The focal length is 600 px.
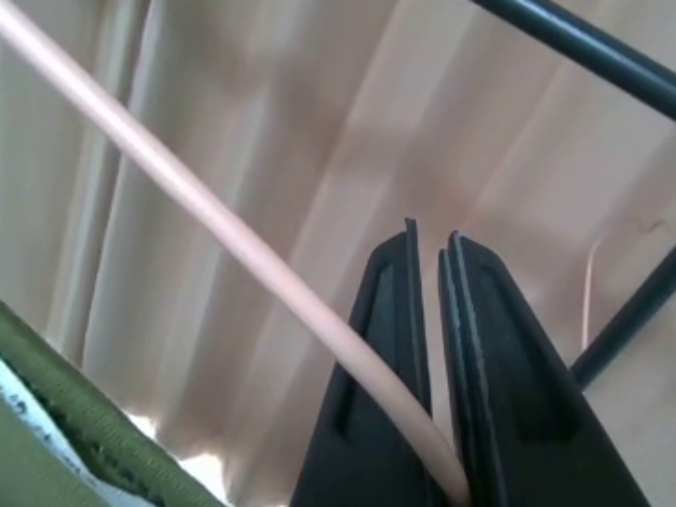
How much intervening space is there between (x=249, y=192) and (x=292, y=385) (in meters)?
0.332

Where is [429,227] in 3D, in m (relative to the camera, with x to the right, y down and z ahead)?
(0.119, -0.032, 0.759)

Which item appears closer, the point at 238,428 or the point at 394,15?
the point at 394,15

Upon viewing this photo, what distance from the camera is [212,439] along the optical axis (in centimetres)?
116.1

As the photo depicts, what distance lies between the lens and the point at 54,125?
34.52 inches

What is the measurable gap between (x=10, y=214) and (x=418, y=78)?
2.334ft

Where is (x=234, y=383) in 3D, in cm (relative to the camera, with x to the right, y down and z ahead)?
(-17.7, 22.8, 105.3)

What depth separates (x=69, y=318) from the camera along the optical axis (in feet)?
3.650

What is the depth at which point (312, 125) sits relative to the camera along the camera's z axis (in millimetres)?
741

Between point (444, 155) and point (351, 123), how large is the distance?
0.118 meters

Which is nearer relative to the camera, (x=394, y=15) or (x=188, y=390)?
(x=394, y=15)

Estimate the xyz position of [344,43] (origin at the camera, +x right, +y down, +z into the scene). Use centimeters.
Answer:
(0.9, -23.0, 67.2)

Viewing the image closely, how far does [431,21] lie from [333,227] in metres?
0.297

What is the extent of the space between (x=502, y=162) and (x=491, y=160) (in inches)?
0.52

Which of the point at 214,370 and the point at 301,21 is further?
the point at 214,370

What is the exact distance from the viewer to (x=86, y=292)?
3.479 ft

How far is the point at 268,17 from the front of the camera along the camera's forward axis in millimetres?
706

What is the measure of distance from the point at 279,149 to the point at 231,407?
532mm

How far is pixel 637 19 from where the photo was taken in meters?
0.547

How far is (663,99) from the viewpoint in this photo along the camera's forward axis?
30.5 centimetres

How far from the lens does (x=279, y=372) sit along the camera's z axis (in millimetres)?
972
